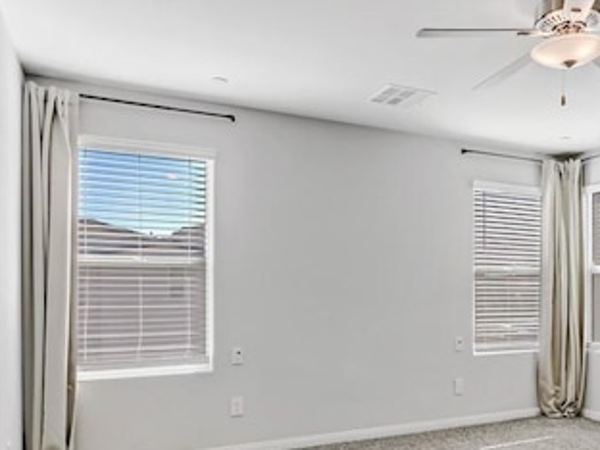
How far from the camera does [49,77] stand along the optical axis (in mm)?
4177

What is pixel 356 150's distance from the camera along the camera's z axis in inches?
189

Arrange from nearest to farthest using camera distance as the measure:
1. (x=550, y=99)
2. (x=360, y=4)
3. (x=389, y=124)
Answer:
(x=360, y=4) < (x=550, y=99) < (x=389, y=124)

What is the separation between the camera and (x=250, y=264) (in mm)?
4404

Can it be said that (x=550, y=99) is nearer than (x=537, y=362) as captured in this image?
Yes

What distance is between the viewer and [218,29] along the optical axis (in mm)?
3278

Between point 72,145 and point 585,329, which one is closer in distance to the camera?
point 72,145

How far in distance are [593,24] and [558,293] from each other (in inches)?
127

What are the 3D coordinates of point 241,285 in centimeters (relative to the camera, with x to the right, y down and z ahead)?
(-39, 44, 436)

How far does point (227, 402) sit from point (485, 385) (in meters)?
2.24

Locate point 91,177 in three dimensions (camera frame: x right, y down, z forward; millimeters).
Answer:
(-1288, -274, 4226)

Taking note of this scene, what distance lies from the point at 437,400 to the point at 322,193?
6.43 feet

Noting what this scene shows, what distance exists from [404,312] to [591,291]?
6.09 feet

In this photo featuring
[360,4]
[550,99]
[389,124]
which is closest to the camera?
[360,4]

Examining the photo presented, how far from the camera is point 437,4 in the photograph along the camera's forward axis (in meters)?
2.82

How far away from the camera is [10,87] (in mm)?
3499

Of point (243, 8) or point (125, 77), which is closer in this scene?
point (243, 8)

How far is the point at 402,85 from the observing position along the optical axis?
388cm

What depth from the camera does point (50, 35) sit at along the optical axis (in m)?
3.52

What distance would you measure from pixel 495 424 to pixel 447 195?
202 cm

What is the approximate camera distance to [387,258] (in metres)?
4.80

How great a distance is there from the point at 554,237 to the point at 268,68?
3041 millimetres

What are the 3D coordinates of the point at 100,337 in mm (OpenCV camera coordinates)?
(-1246, 742, 4115)
